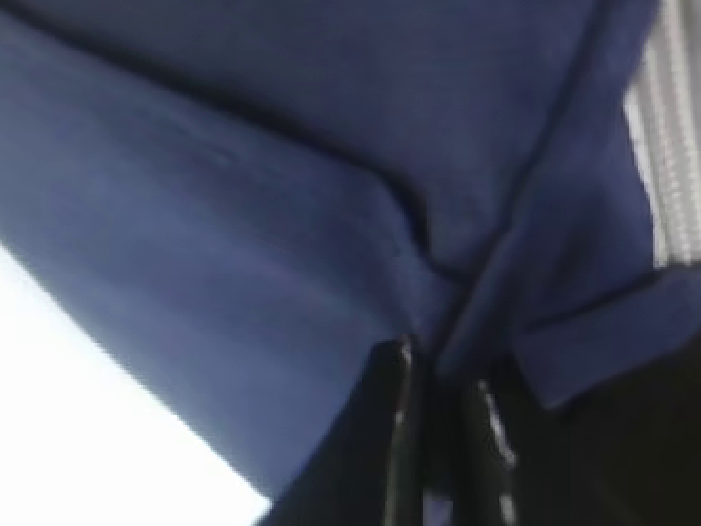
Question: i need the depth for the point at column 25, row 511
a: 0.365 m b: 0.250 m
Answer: b

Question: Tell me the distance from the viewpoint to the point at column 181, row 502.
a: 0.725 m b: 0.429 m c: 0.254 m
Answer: c

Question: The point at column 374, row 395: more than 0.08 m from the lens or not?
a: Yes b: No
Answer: a

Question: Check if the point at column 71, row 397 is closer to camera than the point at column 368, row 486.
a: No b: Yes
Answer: a

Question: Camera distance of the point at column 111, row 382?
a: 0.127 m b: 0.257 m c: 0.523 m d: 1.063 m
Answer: b

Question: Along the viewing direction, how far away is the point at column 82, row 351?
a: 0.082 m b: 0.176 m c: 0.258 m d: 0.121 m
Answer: c

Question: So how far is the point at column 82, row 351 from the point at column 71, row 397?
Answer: 0.012 m

